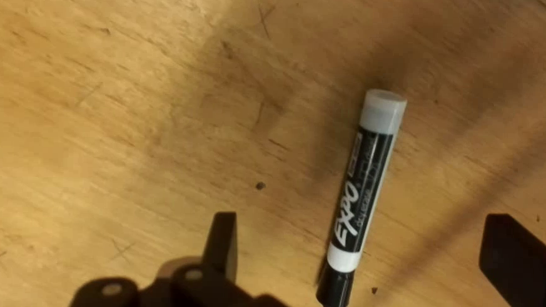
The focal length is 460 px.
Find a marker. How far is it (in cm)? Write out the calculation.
Position in the image: (359, 201)
Edge pixels: (339, 195), (376, 205)
Size in pixels = sqrt((376 - 339)^2 + (205 - 195)^2) = 38 px
Actual size: about 1.8 cm
Distance = focal length * actual size / size in pixels = 460 * 1.8 / 38 = 21.8 cm
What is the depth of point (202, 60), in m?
0.20
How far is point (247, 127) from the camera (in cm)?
21.6
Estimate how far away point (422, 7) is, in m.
0.20
